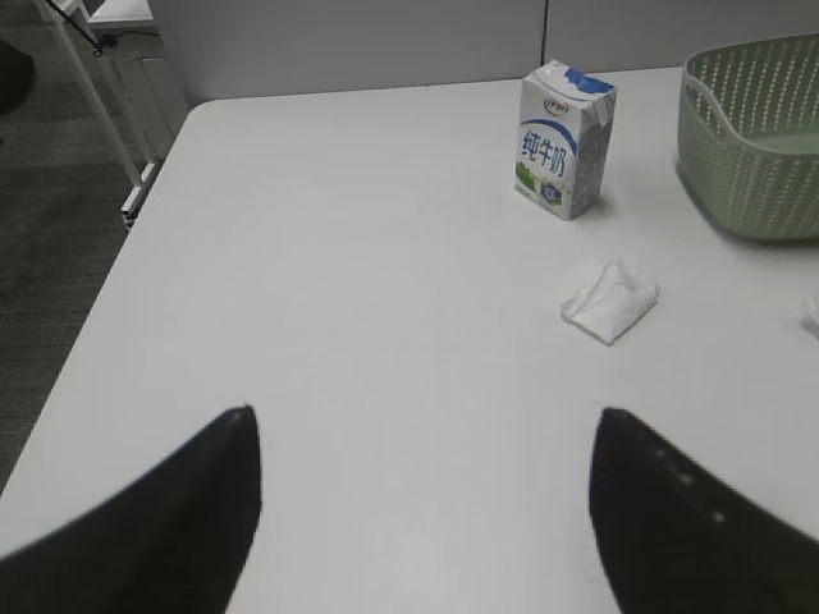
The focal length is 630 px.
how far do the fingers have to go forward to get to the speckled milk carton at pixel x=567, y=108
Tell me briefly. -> I'd say 13.4 in.
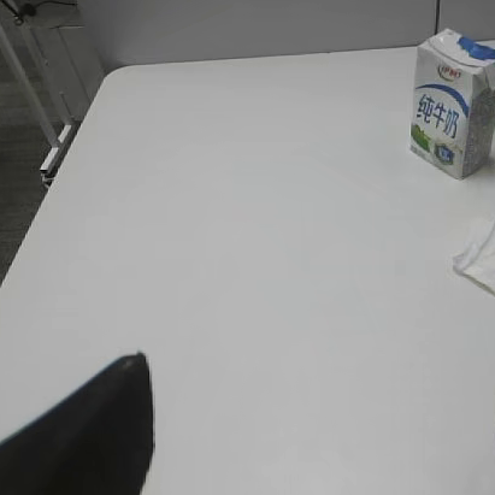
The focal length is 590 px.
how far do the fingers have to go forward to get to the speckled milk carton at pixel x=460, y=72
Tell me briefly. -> I'd say 13.5 in.
